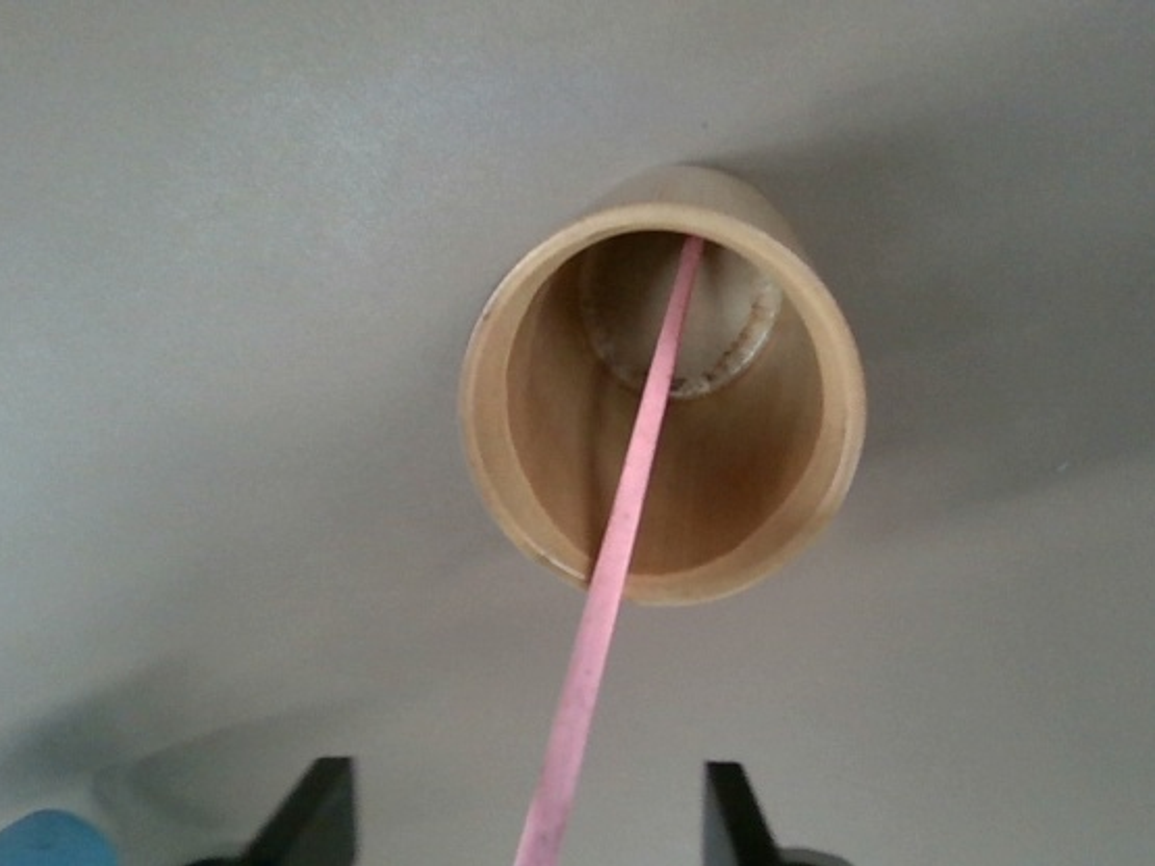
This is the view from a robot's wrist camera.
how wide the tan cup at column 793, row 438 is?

0.082 m

